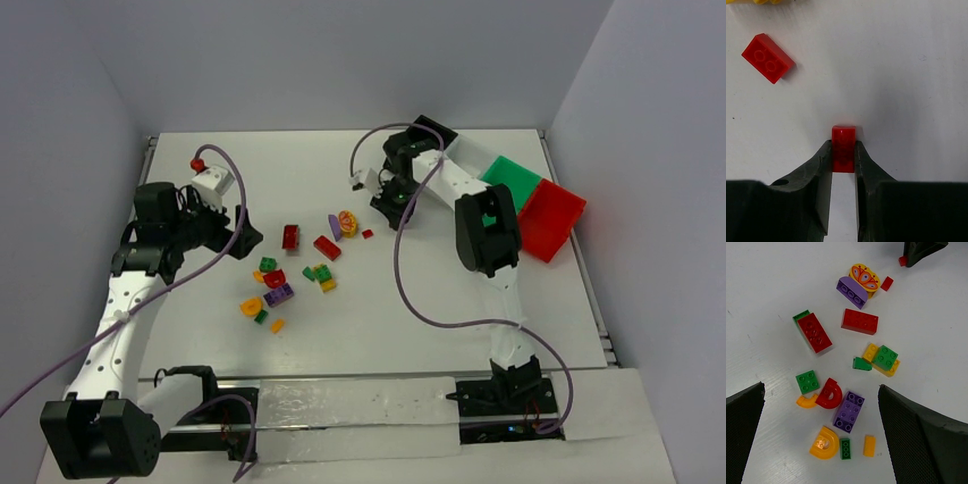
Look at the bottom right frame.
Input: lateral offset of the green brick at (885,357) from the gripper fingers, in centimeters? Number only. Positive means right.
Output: 10.1
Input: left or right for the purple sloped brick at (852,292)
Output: right
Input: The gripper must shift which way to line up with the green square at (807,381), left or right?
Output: left
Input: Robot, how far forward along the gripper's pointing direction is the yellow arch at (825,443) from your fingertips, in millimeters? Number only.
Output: 25
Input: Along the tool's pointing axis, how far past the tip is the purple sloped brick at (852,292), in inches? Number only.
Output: 9.8
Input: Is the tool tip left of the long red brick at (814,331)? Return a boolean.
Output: false
